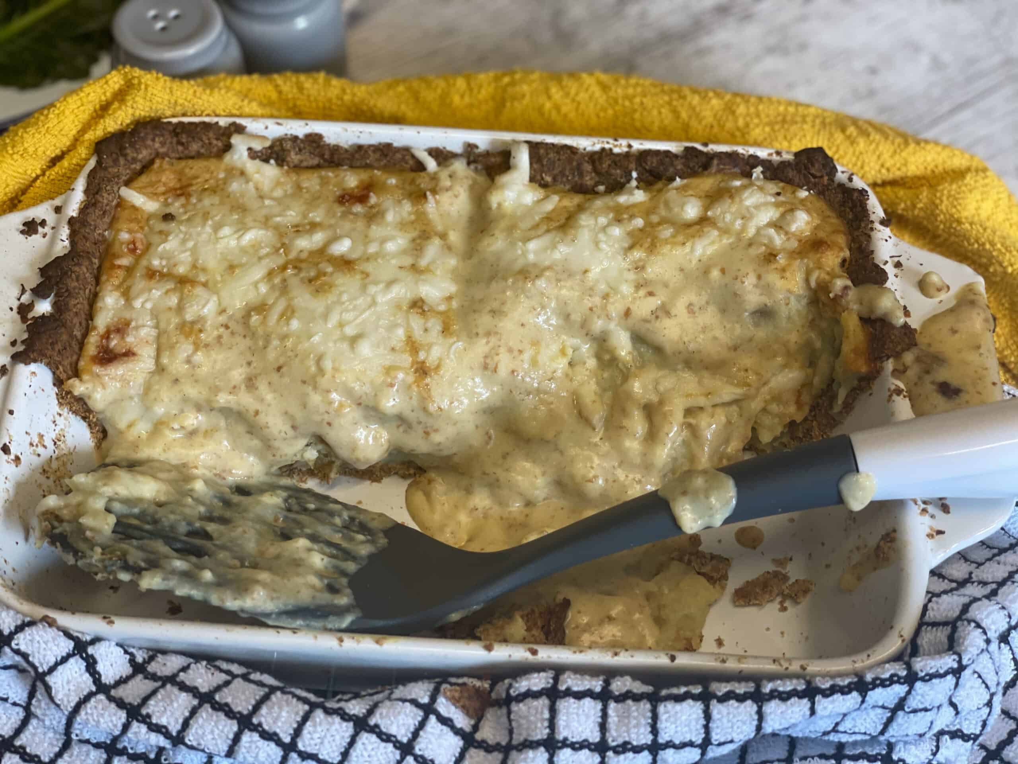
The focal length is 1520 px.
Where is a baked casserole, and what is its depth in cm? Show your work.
Location: (471, 336)
Opposite edges: (38, 293), (905, 348)
Apparent span = sqrt((905 - 38)^2 + (348 - 293)^2) = 869 px
True span ≈ 25.8 cm
Distance from the camera = focal length * true span / apparent span = 1520 * 25.8 / 869 = 45.1 cm
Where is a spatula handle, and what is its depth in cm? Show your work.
Location: (659, 521)
Opposite edges: (515, 560), (854, 459)
Apparent span = sqrt((854 - 515)^2 + (560 - 459)^2) = 354 px
True span ≈ 9.7 cm
Distance from the camera = focal length * true span / apparent span = 1520 * 9.7 / 354 = 41.6 cm
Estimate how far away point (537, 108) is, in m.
0.530
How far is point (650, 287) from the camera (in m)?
0.449
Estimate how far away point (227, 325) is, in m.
0.449
